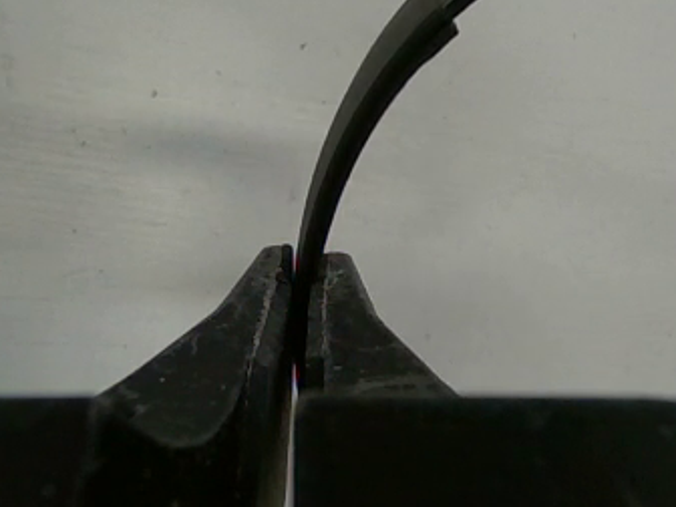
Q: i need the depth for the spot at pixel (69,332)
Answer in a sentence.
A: Along the camera's viewing axis, the spot at pixel (69,332) is 29.9 cm out.
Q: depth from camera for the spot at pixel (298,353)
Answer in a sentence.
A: Measured from the camera, the spot at pixel (298,353) is 13.2 cm away.
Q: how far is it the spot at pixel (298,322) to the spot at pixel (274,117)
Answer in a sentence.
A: The segment joining the spot at pixel (298,322) and the spot at pixel (274,117) has a length of 20.7 cm.
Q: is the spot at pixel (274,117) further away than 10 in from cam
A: Yes
